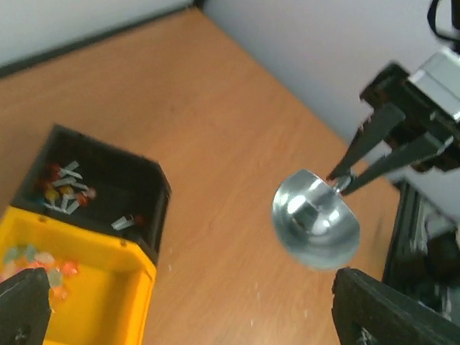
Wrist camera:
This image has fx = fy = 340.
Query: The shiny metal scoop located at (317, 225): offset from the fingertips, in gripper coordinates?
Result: right: 3.7 inches, then down: 2.9 inches, then forward: 5.5 inches
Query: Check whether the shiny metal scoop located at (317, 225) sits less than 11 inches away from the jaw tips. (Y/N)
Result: Y
